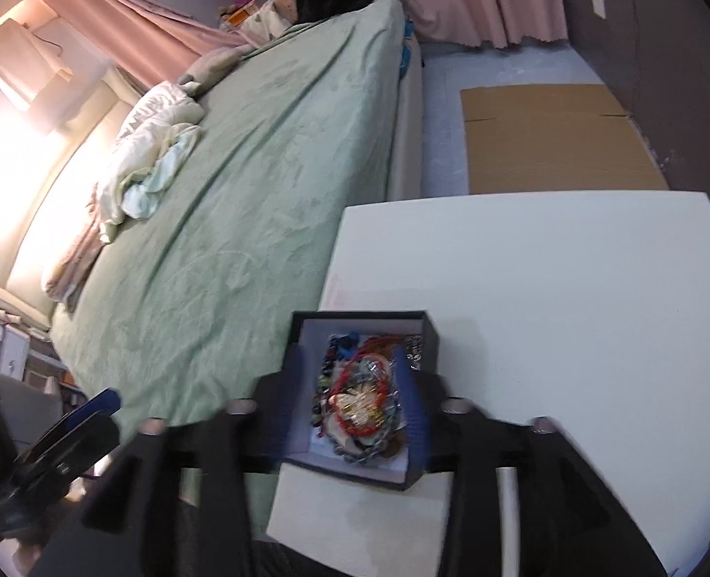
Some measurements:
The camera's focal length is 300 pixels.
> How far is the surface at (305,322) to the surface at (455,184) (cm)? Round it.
78 cm
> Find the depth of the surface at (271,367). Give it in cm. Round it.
29 cm
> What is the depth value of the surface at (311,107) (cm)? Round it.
51 cm
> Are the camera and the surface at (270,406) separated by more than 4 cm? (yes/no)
yes
